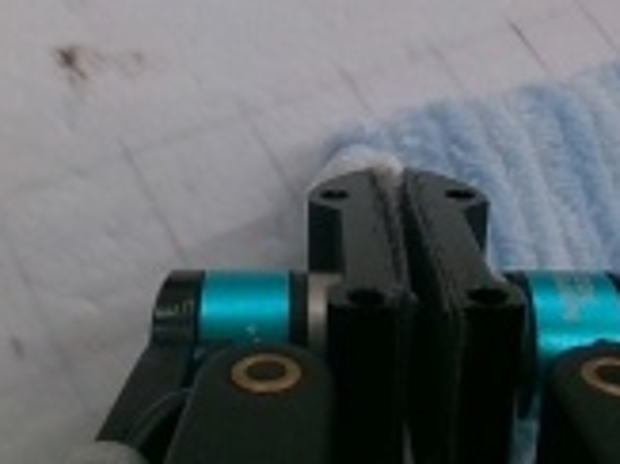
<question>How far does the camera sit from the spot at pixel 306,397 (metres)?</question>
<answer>Estimated at 0.068 m.</answer>
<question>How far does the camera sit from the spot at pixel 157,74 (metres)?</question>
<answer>Estimated at 0.125 m.</answer>
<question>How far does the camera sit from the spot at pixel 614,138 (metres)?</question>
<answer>Estimated at 0.139 m.</answer>
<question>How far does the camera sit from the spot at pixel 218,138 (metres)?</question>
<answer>Estimated at 0.123 m.</answer>
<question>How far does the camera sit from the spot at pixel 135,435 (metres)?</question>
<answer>Estimated at 0.070 m.</answer>
